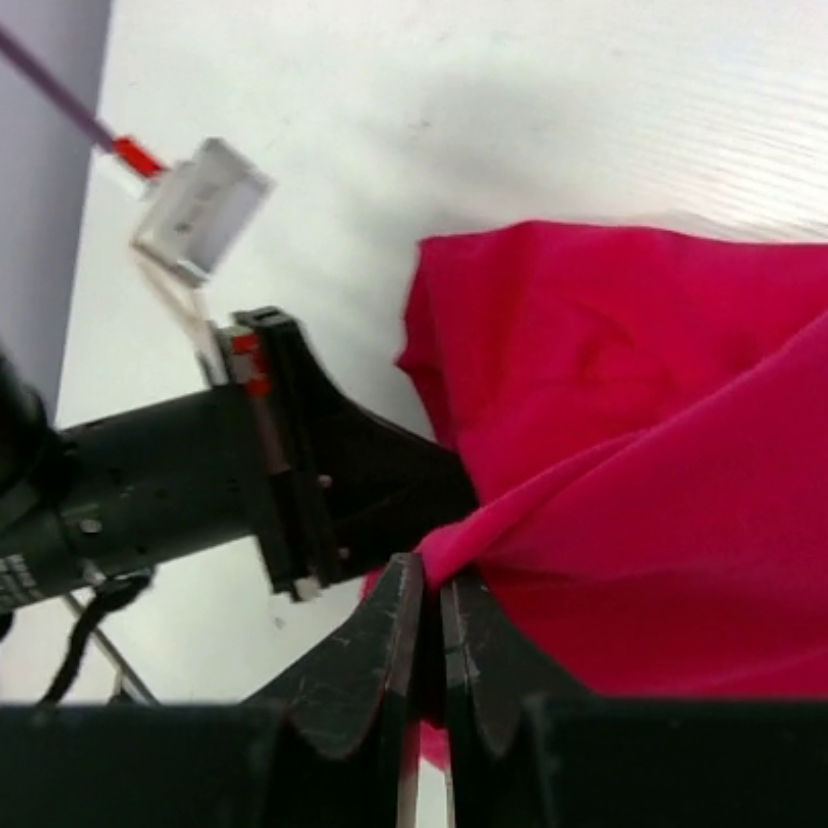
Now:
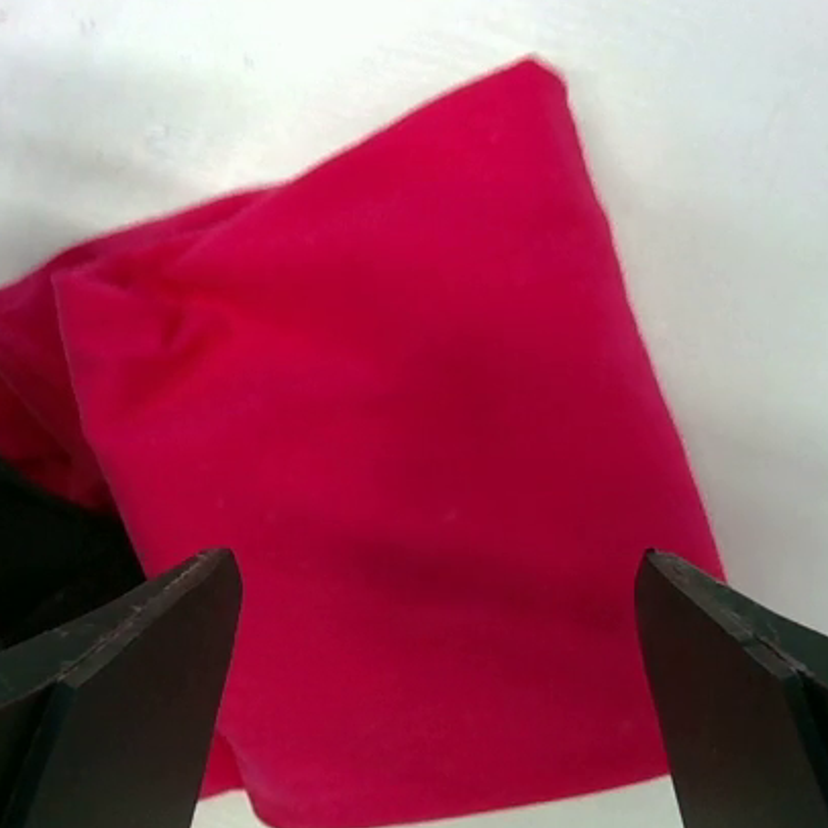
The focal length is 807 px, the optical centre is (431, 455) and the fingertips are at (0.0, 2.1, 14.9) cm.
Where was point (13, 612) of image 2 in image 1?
[346, 507]
